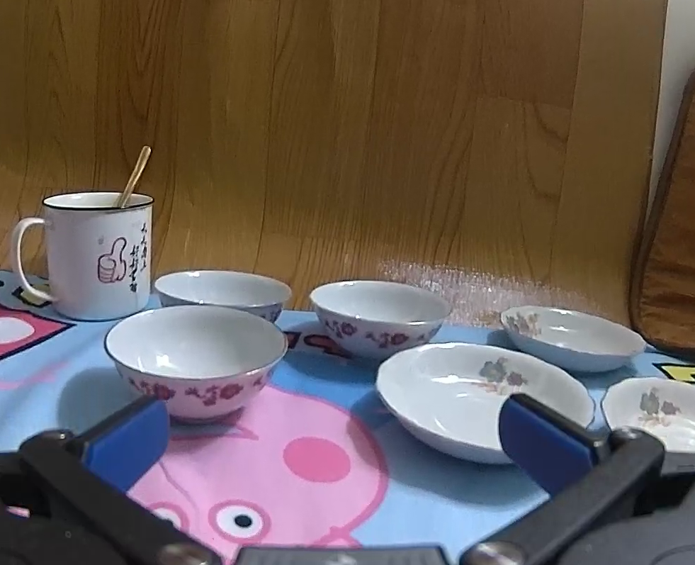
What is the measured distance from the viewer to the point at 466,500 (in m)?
0.207

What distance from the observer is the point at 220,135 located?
1.469ft

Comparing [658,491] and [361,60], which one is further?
[361,60]

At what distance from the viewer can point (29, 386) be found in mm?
247

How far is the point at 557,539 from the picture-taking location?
6.3 cm

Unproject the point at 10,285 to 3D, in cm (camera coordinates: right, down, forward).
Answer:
(-28.3, 0.3, 38.0)

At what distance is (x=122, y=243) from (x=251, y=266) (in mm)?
124

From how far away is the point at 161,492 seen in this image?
193mm

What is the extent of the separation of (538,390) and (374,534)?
5.74 inches

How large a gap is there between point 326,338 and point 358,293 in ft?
0.129

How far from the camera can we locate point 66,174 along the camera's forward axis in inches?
18.26

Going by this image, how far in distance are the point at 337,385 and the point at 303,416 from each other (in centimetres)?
4.1

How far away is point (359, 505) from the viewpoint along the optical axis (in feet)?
0.662

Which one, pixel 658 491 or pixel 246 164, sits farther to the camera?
pixel 246 164

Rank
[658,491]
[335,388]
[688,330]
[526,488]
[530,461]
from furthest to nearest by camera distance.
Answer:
[688,330]
[335,388]
[526,488]
[530,461]
[658,491]

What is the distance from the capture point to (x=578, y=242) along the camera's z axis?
1.491 feet

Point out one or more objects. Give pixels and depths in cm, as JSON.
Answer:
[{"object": "white mug", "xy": [100, 256], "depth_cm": 34.3}, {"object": "wood-pattern sheet", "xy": [298, 37], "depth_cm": 41.6}]

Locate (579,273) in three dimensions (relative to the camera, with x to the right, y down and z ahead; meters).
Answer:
(0.216, -0.008, 0.459)
